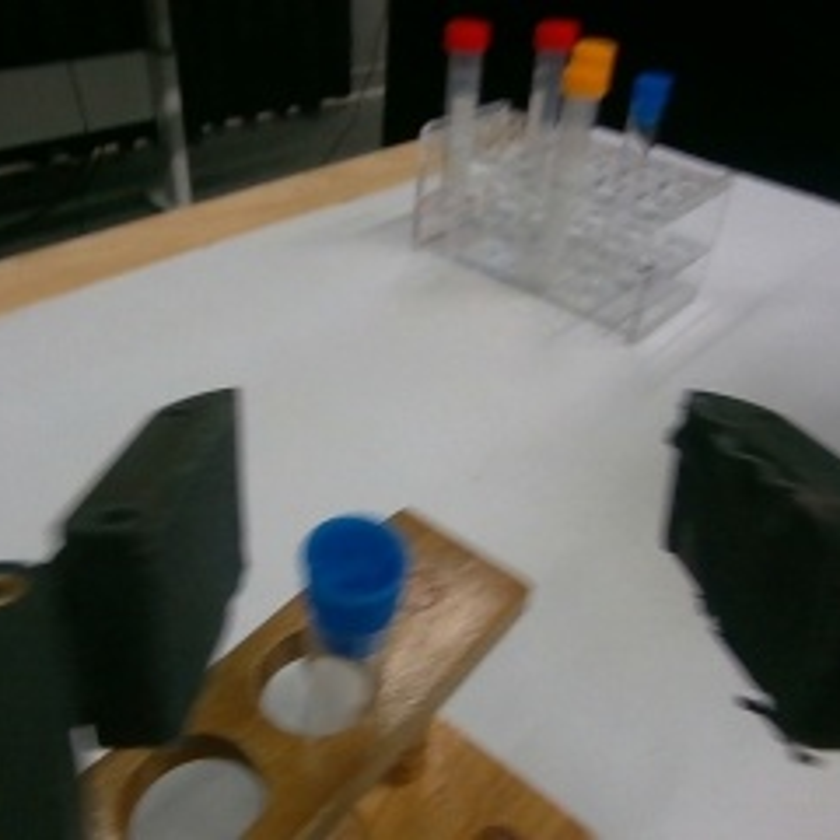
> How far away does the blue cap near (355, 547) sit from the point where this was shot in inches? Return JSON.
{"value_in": 5}
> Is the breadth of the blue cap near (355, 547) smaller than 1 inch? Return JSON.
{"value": true}
